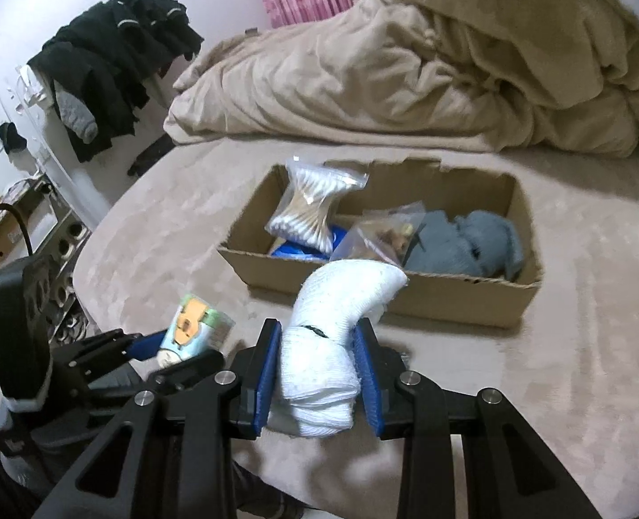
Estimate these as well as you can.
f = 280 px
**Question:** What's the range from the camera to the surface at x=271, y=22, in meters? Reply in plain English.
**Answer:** The surface at x=271, y=22 appears at a camera distance of 2.129 m.

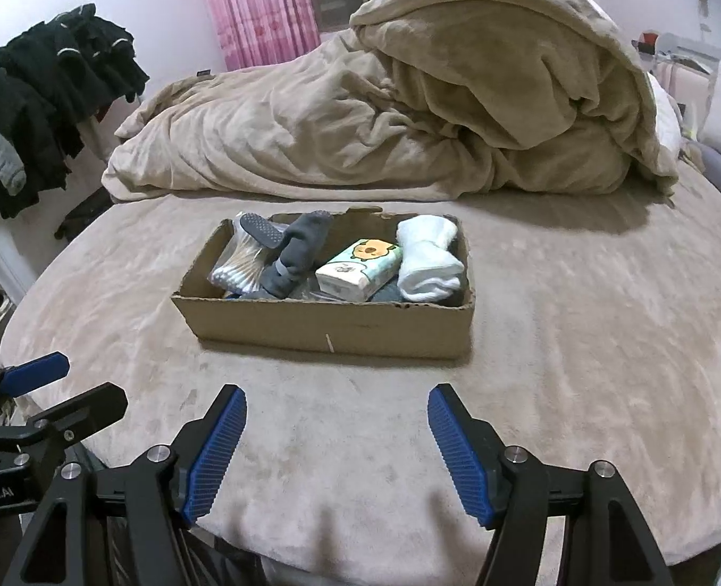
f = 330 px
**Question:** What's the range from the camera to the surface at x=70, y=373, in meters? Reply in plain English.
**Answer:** The surface at x=70, y=373 appears at a camera distance of 0.291 m.

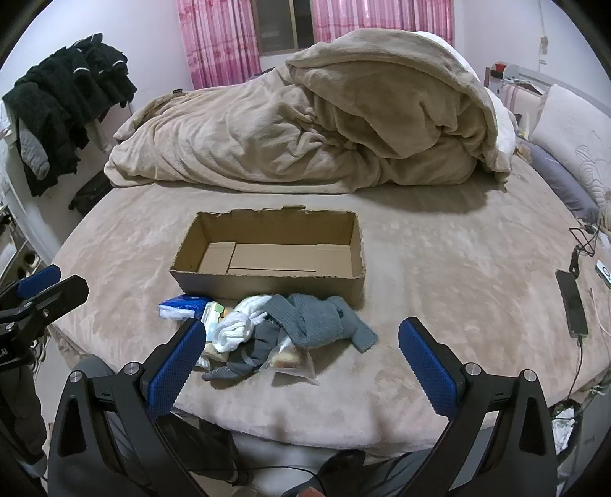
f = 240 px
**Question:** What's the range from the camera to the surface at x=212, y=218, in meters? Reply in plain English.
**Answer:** The surface at x=212, y=218 appears at a camera distance of 0.368 m.

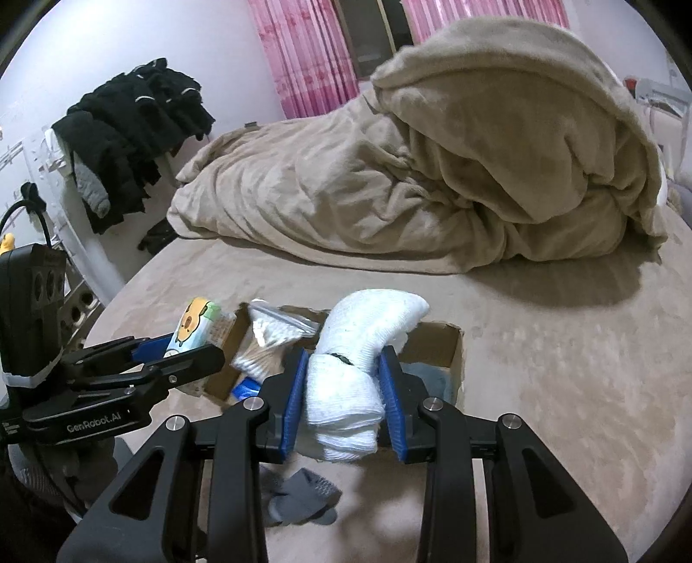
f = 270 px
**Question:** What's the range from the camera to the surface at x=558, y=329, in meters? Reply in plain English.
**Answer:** The surface at x=558, y=329 appears at a camera distance of 0.252 m.

